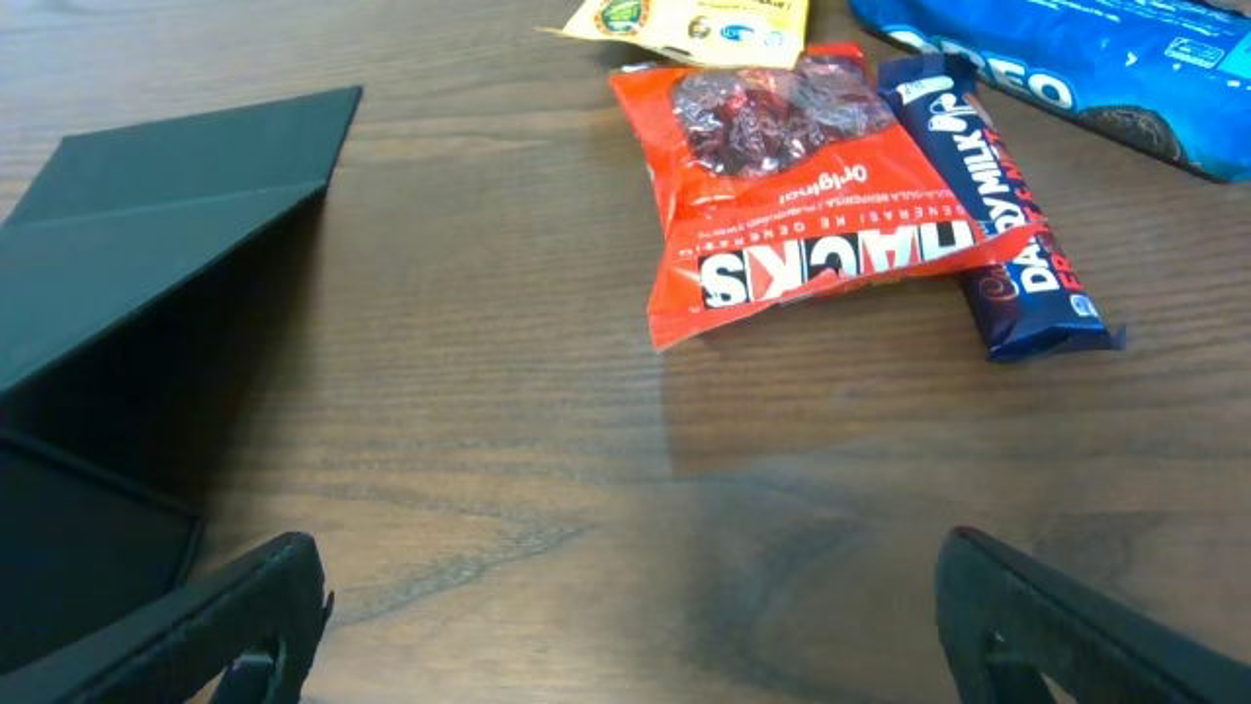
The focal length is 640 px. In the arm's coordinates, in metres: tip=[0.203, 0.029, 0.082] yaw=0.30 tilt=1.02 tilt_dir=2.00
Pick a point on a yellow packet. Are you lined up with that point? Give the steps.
Yellow packet: at (710, 32)
Spot straight below the gripper: (690, 662)
Gap right in the picture ≈ 0.026 m
Gap up in the picture ≈ 0.234 m
Picture right, in the arm's axes = (cos(yaw), sin(yaw)) = (cos(0.30), sin(0.30)) = (0.955, 0.296)
Picture up, in the arm's axes = (-sin(yaw), cos(yaw)) = (-0.296, 0.955)
Move = gap right * picture right + gap up * picture up = 0.026 * (0.955, 0.296) + 0.234 * (-0.296, 0.955) = (-0.044, 0.231) m
New position = tip + move = (0.203, 0.029) + (-0.044, 0.231) = (0.159, 0.260) m
Length of the move = sqrt((-0.044)^2 + 0.231^2) = 0.235 m
Lined up (within 0.02 m)? 0.235 >= 0.02, so no
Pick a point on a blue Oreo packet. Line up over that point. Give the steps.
Blue Oreo packet: at (1130, 65)
Spot straight below the gripper: (690, 662)
Gap right in the picture ≈ 0.162 m
Gap up in the picture ≈ 0.174 m
Picture right, in the arm's axes = (cos(yaw), sin(yaw)) = (cos(0.30), sin(0.30)) = (0.955, 0.296)
Picture up, in the arm's axes = (-sin(yaw), cos(yaw)) = (-0.296, 0.955)
Move = gap right * picture right + gap up * picture up = 0.162 * (0.955, 0.296) + 0.174 * (-0.296, 0.955) = (0.103, 0.214) m
New position = tip + move = (0.203, 0.029) + (0.103, 0.214) = (0.306, 0.243) m
Length of the move = sqrt(0.103^2 + 0.214^2) = 0.237 m
Lined up to begin with (within 0.02 m)? 0.237 >= 0.02, so no
